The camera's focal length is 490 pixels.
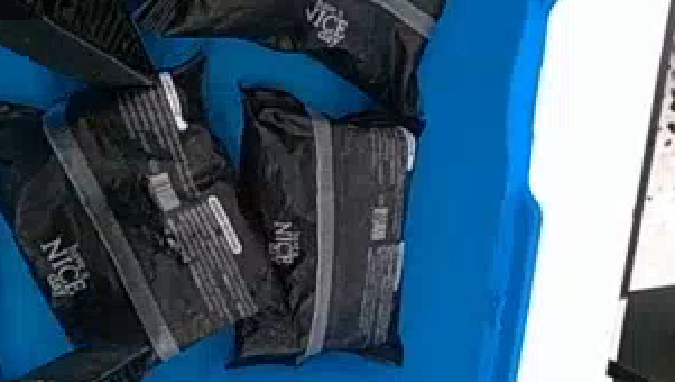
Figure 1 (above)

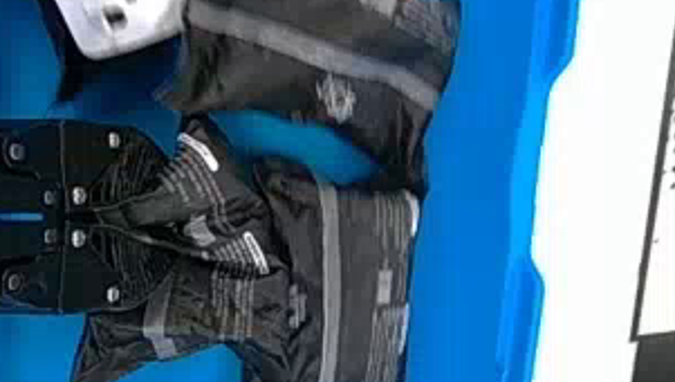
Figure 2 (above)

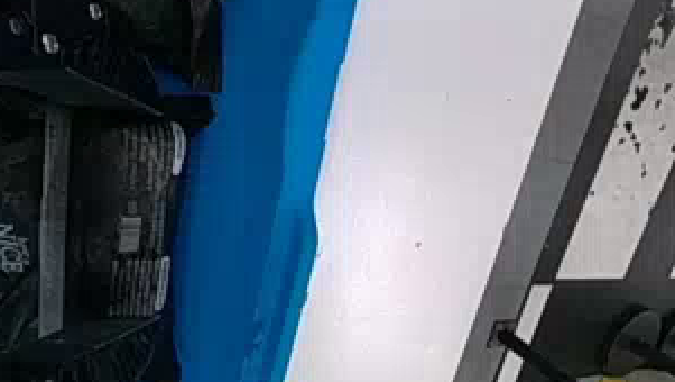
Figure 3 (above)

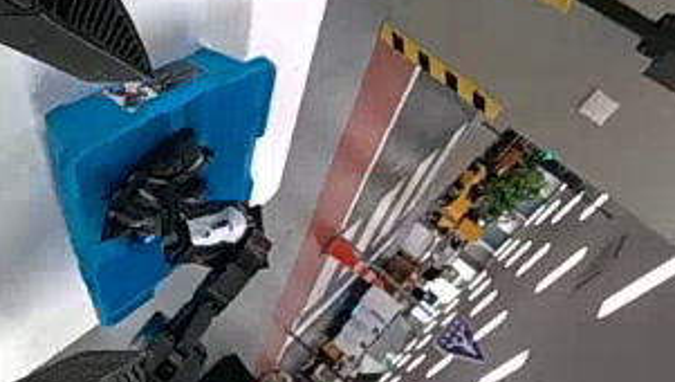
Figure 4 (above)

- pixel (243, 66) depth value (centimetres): 47.2
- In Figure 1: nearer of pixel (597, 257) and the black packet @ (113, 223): black packet @ (113, 223)
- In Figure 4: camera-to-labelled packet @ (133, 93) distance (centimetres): 42.9
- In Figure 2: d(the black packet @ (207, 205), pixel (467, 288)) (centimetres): 12.1
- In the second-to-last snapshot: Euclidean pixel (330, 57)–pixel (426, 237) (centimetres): 16.7
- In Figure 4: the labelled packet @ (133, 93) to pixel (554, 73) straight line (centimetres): 226.9
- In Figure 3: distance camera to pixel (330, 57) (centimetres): 15.5
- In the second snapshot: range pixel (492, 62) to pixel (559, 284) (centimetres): 17.7
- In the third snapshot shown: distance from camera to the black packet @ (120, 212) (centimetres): 18.3
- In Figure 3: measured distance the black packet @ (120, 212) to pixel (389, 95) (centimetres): 14.2
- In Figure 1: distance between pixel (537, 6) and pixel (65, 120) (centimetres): 18.0
